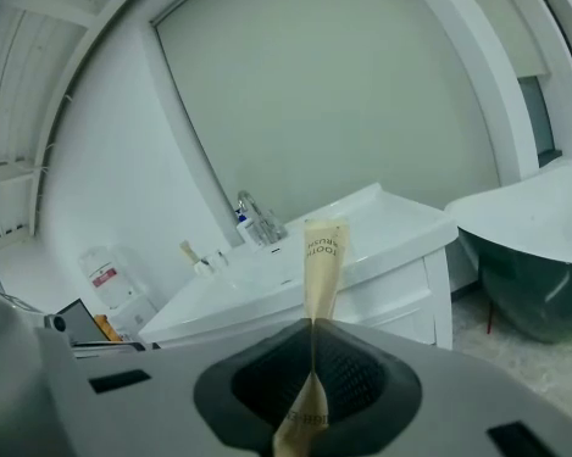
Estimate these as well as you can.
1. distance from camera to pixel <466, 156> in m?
0.658 m
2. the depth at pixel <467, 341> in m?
0.545 m
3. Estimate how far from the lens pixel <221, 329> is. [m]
0.442 m
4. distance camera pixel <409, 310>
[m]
0.334 m
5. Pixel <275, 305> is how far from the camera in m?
0.379 m
